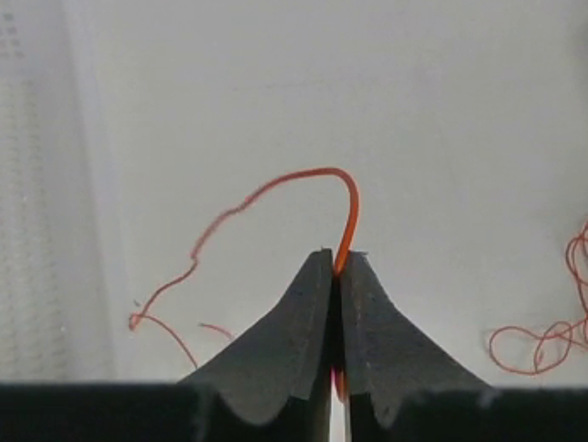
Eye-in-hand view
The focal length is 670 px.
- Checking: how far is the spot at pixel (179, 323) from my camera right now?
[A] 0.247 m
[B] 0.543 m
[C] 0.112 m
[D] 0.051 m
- B
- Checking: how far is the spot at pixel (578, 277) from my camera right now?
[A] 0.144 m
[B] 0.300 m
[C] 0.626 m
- C
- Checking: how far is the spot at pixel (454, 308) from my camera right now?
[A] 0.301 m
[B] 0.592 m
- B
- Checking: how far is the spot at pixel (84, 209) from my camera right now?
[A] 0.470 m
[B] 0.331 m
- A
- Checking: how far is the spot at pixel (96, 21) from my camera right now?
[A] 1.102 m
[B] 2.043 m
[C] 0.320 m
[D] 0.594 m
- D
